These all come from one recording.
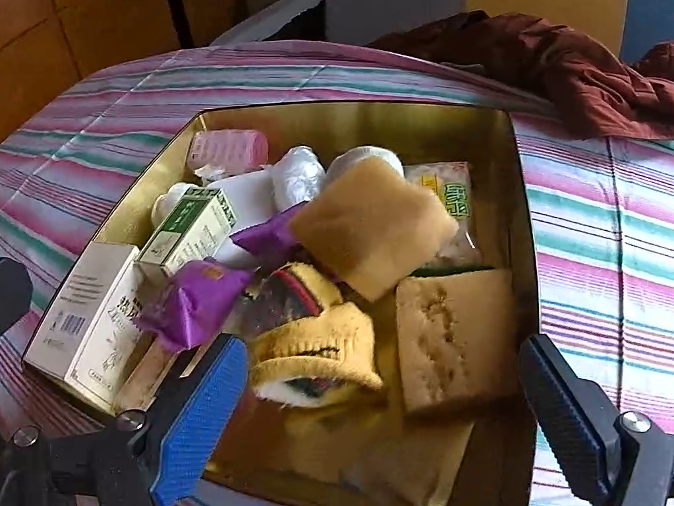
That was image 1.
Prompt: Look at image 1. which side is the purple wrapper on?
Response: left

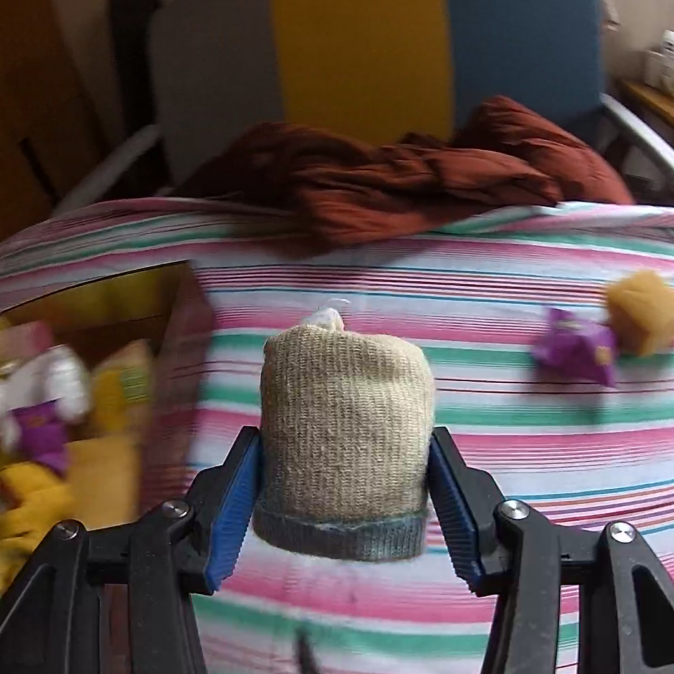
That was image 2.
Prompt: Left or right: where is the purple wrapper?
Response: right

